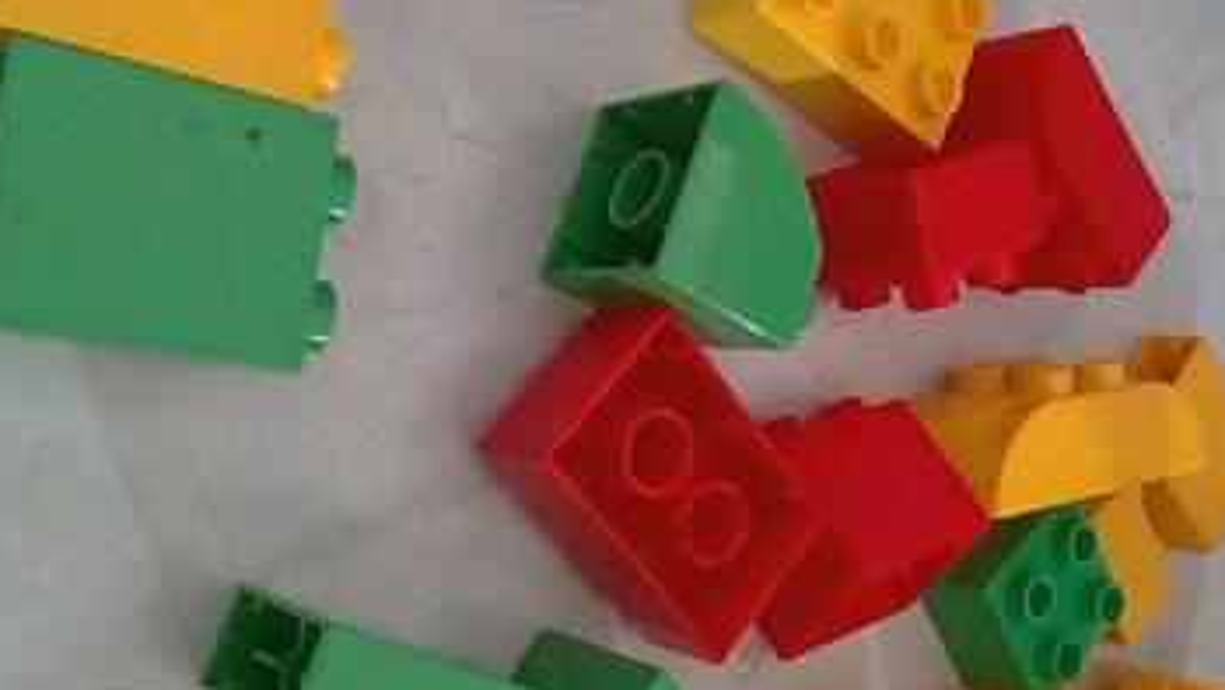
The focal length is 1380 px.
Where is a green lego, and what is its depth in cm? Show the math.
Position in the image: (127, 204)
Edge pixels: (120, 346), (169, 74)
Size in the image = √((169 - 120)² + (346 - 74)²) = 276 px
True size ≈ 3.1 cm
Depth = focal length × true size / size in the image = 1380 × 3.1 / 276 = 15.5 cm
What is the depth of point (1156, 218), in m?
0.261
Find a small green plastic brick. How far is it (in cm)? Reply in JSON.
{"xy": [687, 215], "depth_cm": 19.7}
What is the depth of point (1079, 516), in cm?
26.8
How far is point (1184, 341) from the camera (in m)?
0.303
